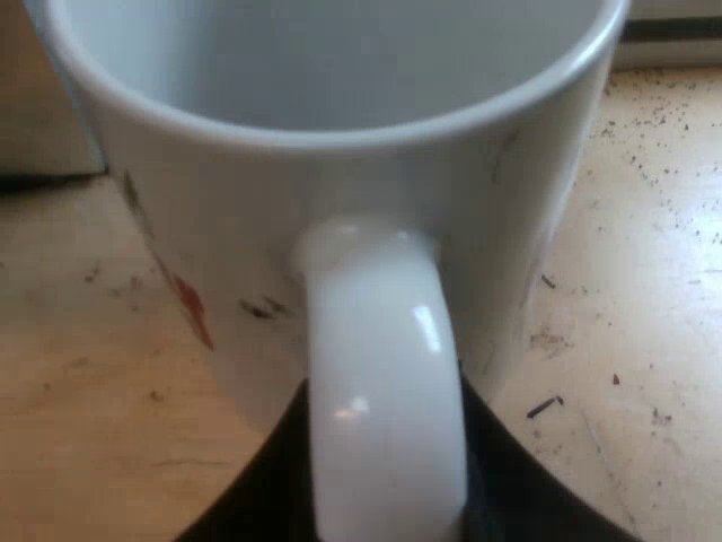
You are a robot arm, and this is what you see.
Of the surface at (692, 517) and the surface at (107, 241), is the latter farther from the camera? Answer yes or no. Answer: Yes
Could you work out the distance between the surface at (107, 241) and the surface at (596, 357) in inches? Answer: ~5.3 in
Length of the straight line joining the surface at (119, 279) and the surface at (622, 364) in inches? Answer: ~5.2 in
